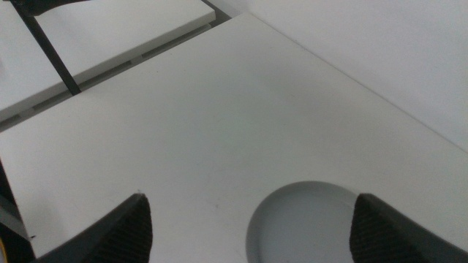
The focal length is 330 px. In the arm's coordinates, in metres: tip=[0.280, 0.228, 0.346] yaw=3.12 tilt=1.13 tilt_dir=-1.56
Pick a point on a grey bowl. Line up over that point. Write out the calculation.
Grey bowl: pixel (307, 223)
Where the gripper would land: below the image
Error right in the image ~ 0.075 m
Error up in the image ~ 0.176 m
Image right, in the arm's axes = (cos(yaw), sin(yaw)) = (cos(3.12), sin(3.12)) = (-1.000, 0.022)
Image up, in the arm's axes = (-sin(yaw), cos(yaw)) = (-0.022, -1.000)
Move = error right * image right + error up * image up = 0.075 * (-1.000, 0.022) + 0.176 * (-0.022, -1.000) = (-0.079, -0.174) m
New position = tip + move = (0.280, 0.228) + (-0.079, -0.174) = (0.201, 0.054) m
Distance to move = sqrt((-0.079)**2 + (-0.174)**2) = 0.191 m
Lined up before moving (within 0.02 m)? 0.191 >= 0.02, so no
